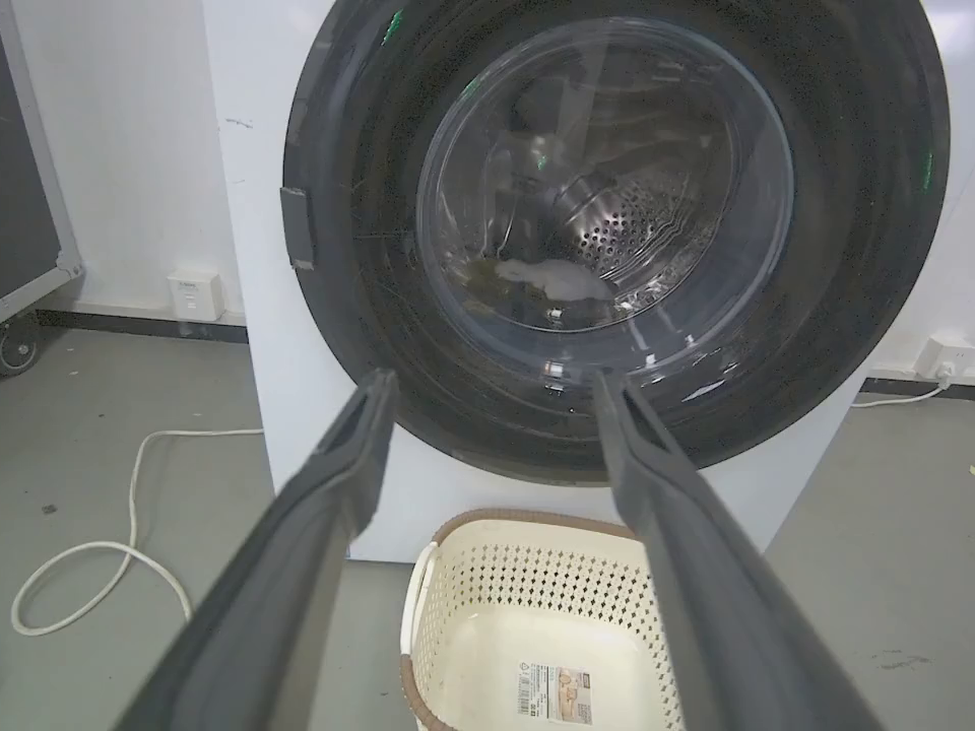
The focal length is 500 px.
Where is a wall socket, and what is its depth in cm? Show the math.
Location: (949, 348)
Endpoints: (919, 356), (973, 356)
Size in the image = 973 - 919 = 54 px
True size ≈ 11.8 cm
Distance = focal length * true size / size in the image = 500 * 11.8 / 54 = 109.3 cm
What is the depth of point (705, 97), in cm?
37.9
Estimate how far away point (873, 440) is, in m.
1.02
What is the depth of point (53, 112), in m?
0.88
